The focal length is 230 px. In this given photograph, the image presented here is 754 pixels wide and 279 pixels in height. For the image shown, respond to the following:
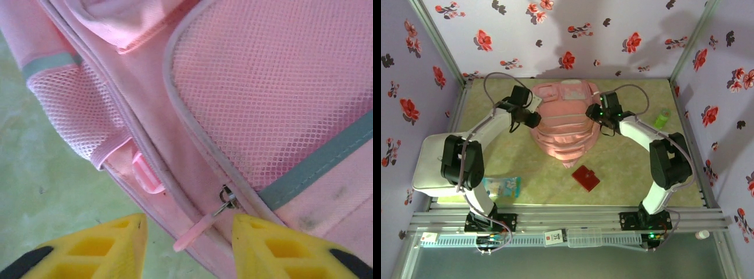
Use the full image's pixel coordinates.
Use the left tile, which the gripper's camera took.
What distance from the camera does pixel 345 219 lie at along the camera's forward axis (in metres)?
0.091

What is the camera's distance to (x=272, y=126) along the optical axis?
10.0cm

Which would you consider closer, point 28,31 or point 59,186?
point 28,31

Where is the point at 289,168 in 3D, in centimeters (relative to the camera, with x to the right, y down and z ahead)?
(4.4, 1.2, 9.7)

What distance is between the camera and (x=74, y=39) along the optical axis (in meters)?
0.146

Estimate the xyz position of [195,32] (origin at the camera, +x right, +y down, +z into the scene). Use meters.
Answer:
(0.004, -0.049, 0.104)

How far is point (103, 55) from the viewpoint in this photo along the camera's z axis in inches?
5.23

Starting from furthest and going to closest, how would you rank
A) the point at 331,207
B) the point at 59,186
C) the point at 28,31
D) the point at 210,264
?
1. the point at 59,186
2. the point at 28,31
3. the point at 210,264
4. the point at 331,207

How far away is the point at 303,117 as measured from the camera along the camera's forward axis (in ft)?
0.330

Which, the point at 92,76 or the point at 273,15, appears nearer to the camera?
the point at 273,15

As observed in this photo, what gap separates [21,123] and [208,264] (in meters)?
0.207

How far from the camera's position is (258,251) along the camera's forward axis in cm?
6.3

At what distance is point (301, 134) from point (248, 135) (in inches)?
0.92

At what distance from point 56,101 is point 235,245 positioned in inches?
6.23

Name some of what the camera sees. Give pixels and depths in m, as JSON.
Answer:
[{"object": "backpack", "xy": [262, 87], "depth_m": 0.104}]

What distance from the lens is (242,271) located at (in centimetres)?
7.8

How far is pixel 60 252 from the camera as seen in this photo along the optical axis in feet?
0.204

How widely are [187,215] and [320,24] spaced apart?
0.374ft
